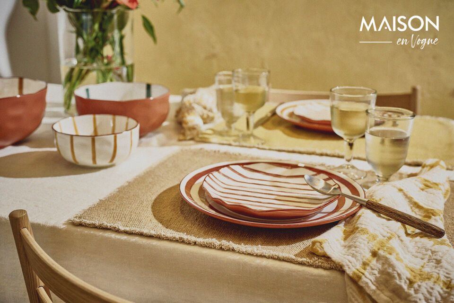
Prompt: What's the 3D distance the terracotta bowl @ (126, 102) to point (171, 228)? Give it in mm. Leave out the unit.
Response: 456

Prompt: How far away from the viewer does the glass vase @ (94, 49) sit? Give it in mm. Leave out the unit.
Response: 1514

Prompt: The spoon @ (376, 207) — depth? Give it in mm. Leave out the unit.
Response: 974

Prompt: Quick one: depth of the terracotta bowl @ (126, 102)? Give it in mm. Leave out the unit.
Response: 1358

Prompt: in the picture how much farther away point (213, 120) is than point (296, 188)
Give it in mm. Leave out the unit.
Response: 469

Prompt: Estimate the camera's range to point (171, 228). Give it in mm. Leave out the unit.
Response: 973

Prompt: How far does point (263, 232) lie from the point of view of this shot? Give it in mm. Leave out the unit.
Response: 961

